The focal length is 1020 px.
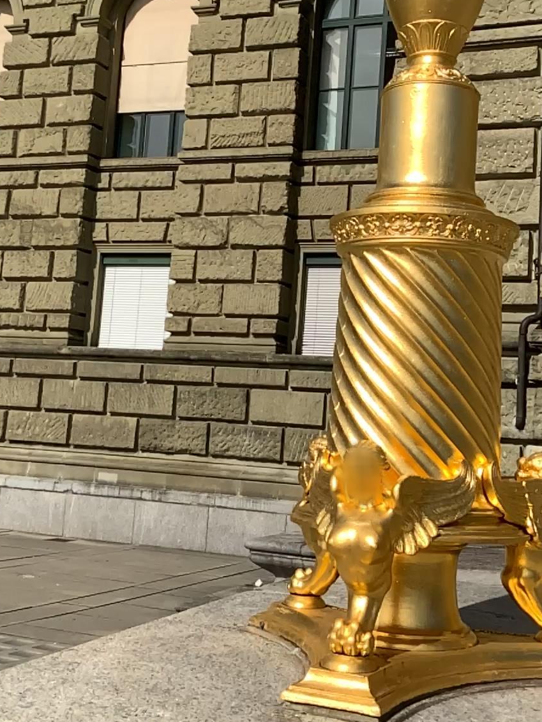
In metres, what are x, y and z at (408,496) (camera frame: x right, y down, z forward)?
(0.27, 0.27, 2.02)

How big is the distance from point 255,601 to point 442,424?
88 cm

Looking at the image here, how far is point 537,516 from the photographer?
2.30 metres

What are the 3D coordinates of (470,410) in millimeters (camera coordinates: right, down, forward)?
(425, 105, 2166)

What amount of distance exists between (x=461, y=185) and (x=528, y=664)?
3.35 feet

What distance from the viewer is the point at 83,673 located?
6.82 feet

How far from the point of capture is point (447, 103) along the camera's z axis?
2.16 m

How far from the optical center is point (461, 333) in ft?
7.11

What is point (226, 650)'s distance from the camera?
89.7 inches

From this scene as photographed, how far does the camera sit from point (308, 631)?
234 cm

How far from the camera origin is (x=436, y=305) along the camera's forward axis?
215cm

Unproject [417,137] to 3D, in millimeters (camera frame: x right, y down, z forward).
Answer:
(320, -485, 2182)

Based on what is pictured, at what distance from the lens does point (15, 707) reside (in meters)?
1.90

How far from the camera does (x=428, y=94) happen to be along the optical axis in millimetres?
2165
